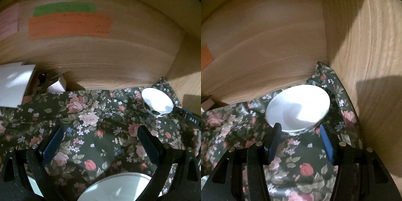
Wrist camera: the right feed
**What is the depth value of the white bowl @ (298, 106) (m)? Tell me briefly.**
Around 0.258 m.

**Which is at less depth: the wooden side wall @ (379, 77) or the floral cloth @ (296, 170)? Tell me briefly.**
It's the wooden side wall.

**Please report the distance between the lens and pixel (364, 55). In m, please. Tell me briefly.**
Roughly 0.098 m from the viewpoint.

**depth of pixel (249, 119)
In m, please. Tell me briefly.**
The camera is 0.263 m from pixel (249, 119).

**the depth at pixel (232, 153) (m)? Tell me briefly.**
Roughly 0.054 m.

